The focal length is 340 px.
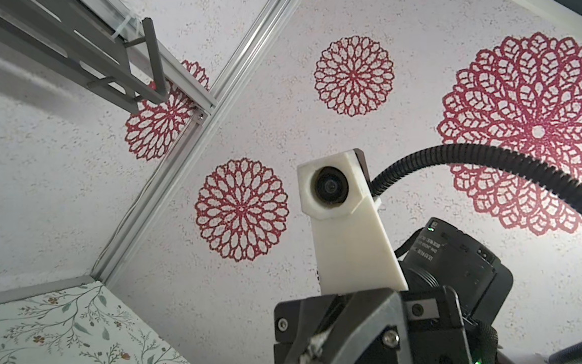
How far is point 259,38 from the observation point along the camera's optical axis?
75.4 centimetres

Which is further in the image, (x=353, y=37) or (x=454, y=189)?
(x=353, y=37)

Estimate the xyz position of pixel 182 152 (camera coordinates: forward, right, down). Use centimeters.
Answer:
(75.0, -23.7, -6.0)

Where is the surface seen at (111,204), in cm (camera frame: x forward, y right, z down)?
(68.2, -35.4, 4.3)

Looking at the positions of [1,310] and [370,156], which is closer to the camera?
[1,310]

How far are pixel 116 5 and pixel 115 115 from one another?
193mm

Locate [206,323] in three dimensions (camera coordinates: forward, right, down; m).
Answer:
(0.726, -0.180, 0.284)

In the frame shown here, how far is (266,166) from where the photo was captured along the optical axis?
743mm

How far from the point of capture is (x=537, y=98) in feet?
2.180

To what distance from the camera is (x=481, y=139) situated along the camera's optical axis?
2.212ft

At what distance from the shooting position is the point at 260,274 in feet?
2.362

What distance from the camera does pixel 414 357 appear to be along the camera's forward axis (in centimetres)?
16.5

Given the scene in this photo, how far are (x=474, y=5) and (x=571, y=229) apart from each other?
0.462 m

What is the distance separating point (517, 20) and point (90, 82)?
77.6 centimetres

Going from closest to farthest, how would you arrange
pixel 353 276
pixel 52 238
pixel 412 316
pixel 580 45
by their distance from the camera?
pixel 412 316 < pixel 353 276 < pixel 52 238 < pixel 580 45

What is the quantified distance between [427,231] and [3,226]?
22.43 inches

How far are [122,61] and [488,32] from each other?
0.685 meters

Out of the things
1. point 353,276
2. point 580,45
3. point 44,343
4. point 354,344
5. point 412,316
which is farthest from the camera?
point 580,45

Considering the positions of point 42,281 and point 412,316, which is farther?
point 42,281

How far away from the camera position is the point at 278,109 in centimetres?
75.2

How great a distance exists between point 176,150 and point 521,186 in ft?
2.341

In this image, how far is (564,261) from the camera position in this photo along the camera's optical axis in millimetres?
628

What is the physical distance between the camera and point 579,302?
617mm
